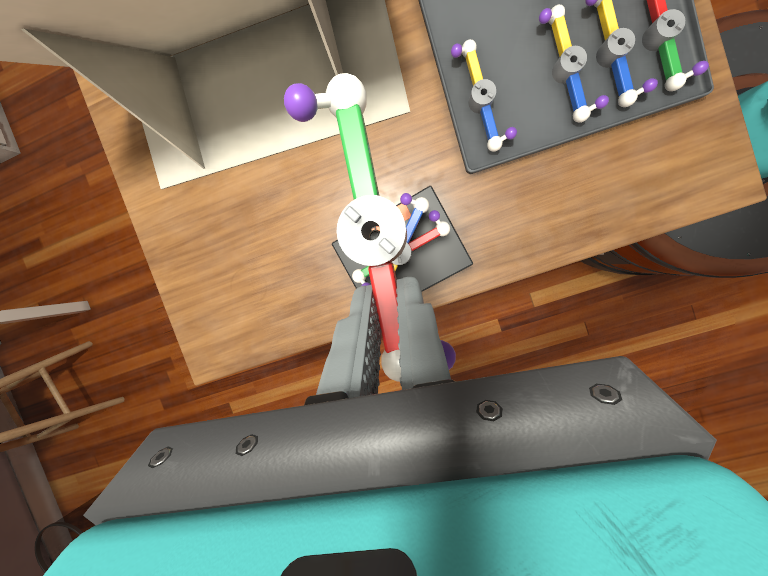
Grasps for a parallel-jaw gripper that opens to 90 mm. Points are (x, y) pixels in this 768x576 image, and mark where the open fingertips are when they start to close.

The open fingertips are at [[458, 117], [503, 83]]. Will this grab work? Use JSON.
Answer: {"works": true}

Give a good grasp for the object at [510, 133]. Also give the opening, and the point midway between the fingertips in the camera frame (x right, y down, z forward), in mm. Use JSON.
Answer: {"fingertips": [[462, 110], [499, 91]], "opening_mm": 55, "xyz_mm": [136, -262, 407]}

